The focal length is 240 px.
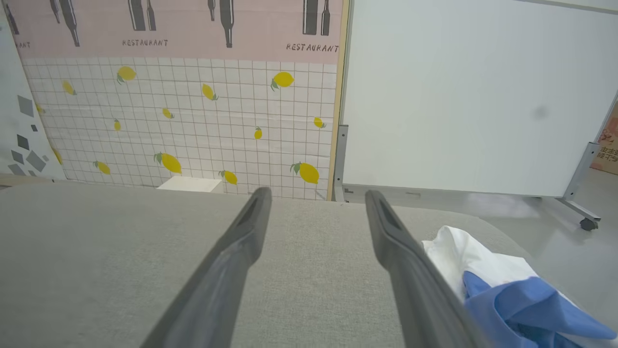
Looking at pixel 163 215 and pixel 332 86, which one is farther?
pixel 332 86

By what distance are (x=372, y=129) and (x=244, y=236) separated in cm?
98.7

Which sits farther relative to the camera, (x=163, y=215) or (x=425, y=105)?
(x=425, y=105)

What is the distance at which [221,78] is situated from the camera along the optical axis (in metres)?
0.85

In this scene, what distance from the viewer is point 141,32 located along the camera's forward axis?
2.624 feet

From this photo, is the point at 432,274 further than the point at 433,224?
No

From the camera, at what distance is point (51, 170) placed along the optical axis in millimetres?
1068

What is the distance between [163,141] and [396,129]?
3.125ft

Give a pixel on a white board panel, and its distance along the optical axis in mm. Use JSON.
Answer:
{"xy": [458, 96], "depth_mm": 927}

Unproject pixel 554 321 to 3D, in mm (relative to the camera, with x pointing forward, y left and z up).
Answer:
(181, -196, -118)

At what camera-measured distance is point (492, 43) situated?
2.764ft

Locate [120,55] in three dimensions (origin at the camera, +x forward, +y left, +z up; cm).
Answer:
(83.4, 67.9, 42.7)

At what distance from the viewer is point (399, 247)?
7.7 centimetres

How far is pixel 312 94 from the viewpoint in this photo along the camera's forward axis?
845 mm

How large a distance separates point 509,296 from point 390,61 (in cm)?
89.0

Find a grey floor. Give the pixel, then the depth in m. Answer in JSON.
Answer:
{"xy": [570, 241], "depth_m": 0.958}

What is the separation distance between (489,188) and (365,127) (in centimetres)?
65.2

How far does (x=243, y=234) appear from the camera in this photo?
0.08 m

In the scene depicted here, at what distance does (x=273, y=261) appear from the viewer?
314mm
